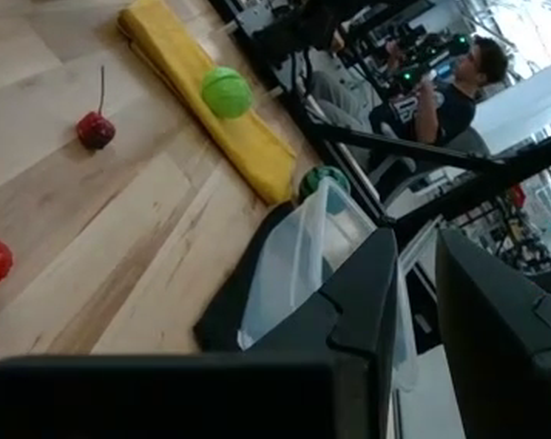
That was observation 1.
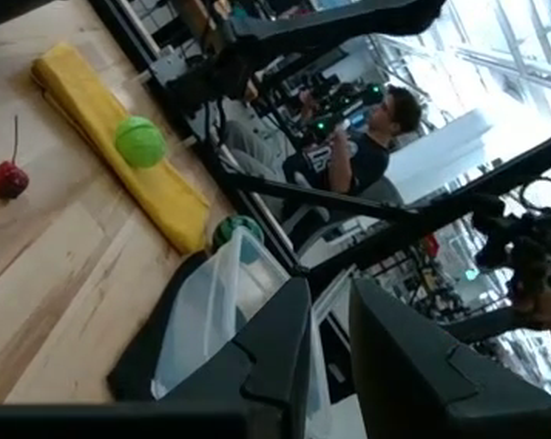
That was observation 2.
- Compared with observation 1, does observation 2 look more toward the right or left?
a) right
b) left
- a
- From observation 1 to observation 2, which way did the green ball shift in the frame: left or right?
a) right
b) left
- b
